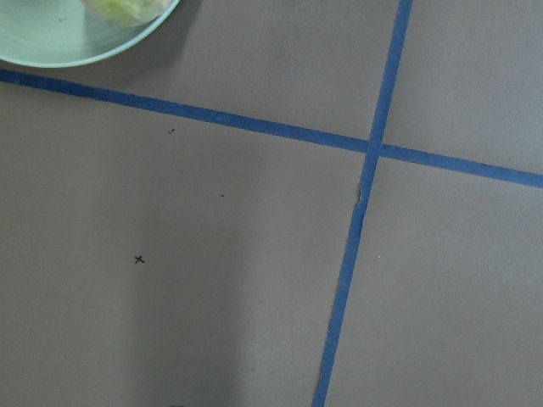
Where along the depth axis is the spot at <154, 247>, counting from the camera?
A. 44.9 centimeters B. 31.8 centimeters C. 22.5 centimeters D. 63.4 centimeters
B
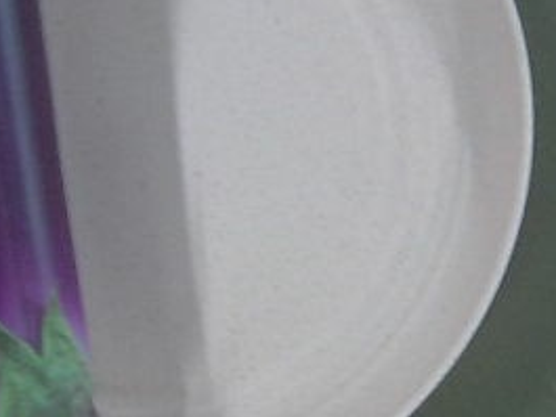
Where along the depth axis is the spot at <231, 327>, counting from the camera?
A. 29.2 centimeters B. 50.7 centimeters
A
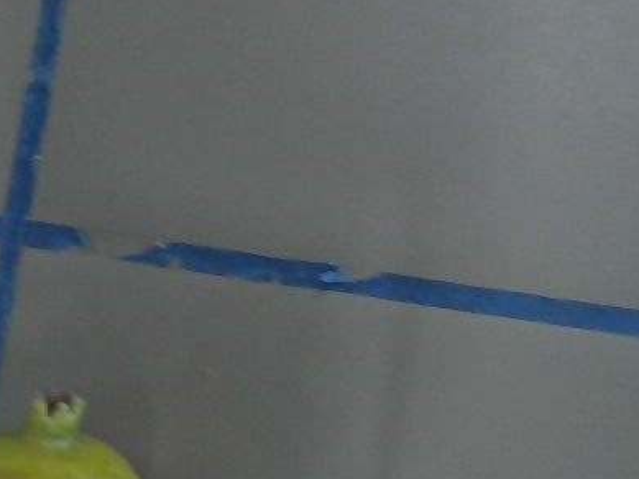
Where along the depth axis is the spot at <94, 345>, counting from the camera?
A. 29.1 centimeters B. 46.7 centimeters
A
